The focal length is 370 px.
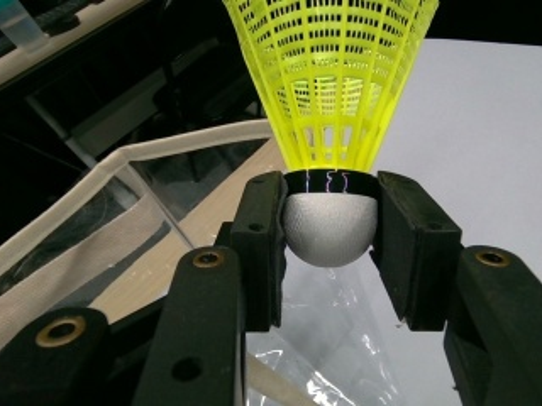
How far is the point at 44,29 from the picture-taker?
1.091 metres

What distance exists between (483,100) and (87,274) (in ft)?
1.495

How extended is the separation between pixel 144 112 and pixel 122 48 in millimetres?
250

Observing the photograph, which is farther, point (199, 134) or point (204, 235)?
point (204, 235)

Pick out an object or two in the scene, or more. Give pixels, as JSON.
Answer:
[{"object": "white rounded cork", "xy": [331, 229]}]

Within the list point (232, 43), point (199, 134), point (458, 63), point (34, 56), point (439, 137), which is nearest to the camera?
point (199, 134)

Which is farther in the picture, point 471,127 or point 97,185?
point 471,127

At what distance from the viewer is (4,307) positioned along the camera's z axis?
239 mm

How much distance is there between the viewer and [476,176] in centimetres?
36.1

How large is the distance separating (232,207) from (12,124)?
144.4cm

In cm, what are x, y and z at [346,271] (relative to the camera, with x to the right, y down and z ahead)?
(7.2, 6.5, 34.6)

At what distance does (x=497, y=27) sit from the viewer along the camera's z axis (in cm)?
58.0

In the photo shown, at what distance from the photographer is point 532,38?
0.554m

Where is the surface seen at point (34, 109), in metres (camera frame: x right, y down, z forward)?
(-0.825, -0.330, 1.365)

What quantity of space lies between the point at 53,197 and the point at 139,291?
141.0cm

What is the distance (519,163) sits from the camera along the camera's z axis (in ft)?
1.157

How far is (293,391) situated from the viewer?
0.525ft

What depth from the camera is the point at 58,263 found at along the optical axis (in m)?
0.240
